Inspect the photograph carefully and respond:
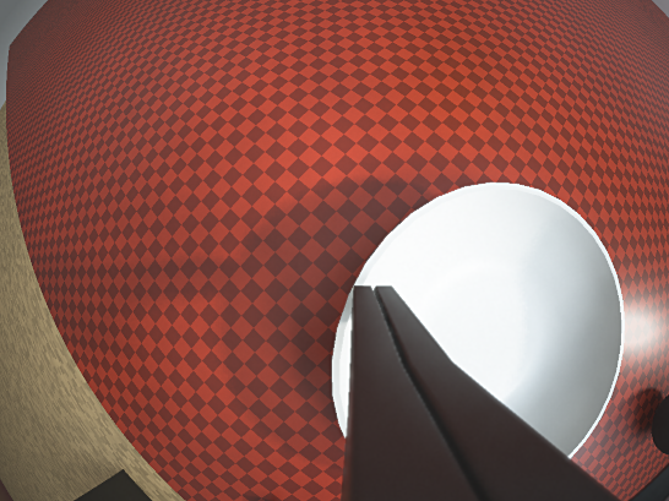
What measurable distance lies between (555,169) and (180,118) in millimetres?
255

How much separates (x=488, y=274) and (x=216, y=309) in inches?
5.78

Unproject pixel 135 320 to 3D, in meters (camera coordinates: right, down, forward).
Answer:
(-0.126, 0.044, 0.152)

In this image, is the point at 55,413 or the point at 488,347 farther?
the point at 55,413

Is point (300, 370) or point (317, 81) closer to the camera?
point (300, 370)

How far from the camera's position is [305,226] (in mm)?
152

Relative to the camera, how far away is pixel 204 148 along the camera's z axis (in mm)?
164

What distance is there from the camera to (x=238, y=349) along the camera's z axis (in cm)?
14.5

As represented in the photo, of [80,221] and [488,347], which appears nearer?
[488,347]

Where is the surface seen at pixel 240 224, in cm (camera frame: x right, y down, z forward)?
(-5.2, -1.4, 15.5)

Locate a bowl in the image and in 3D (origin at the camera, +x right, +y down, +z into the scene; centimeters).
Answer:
(507, 303), at (9.2, 2.8, 13.4)

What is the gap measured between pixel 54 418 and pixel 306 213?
82.57 inches

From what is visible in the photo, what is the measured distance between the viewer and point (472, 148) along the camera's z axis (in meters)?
0.152

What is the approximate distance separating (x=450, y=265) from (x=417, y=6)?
0.688ft

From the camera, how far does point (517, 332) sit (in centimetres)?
13.1

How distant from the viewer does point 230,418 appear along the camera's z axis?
0.140 m

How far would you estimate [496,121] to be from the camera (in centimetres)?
15.3

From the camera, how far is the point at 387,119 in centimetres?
15.8
